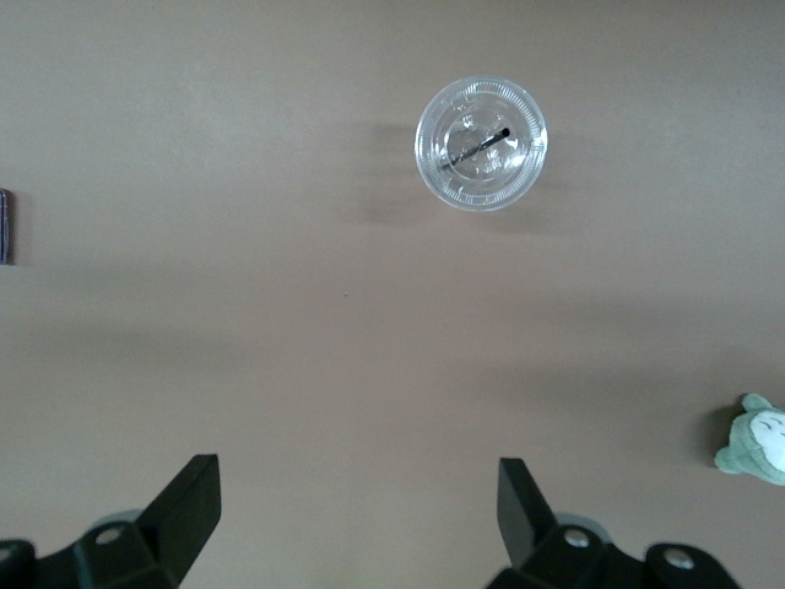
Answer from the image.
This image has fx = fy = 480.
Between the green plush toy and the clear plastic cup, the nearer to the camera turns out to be the clear plastic cup.
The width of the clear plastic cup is 9.8 cm.
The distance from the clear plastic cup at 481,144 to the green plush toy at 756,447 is 42.8 cm.
